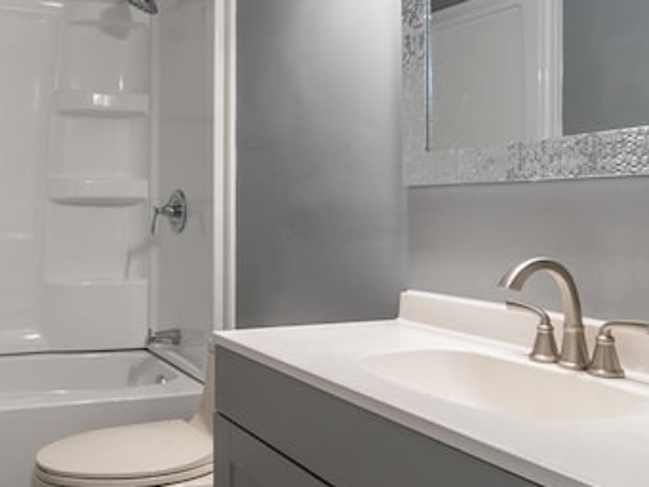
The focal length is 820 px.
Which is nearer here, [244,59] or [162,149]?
[244,59]

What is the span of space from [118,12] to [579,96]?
102 inches

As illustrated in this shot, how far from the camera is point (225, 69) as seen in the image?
8.87ft

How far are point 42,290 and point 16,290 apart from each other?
4.2 inches

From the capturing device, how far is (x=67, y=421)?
2.55 m

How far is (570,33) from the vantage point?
145 centimetres

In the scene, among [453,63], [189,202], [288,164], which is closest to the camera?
[453,63]

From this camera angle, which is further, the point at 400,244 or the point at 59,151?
the point at 59,151

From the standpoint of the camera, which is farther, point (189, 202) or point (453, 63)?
point (189, 202)

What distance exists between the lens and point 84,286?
3.45 m

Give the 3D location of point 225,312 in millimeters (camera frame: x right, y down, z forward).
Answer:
(-334, 234, 2745)

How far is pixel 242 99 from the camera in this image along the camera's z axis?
263 cm

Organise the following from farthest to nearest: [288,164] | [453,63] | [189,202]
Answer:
[189,202] > [288,164] > [453,63]

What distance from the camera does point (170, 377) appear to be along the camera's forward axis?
315 cm

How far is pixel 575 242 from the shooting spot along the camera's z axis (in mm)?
1400

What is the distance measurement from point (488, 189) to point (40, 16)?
2.49 metres

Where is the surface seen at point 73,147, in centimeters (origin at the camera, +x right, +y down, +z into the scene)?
(-107, -41, 350)

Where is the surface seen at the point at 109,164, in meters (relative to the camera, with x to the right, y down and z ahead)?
(-0.94, -0.34, 3.57)

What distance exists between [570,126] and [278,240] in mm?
1133

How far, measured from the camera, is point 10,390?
3286 millimetres

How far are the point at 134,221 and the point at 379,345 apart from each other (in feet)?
7.56

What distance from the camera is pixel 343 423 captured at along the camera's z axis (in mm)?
1160

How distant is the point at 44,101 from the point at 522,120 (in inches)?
97.7
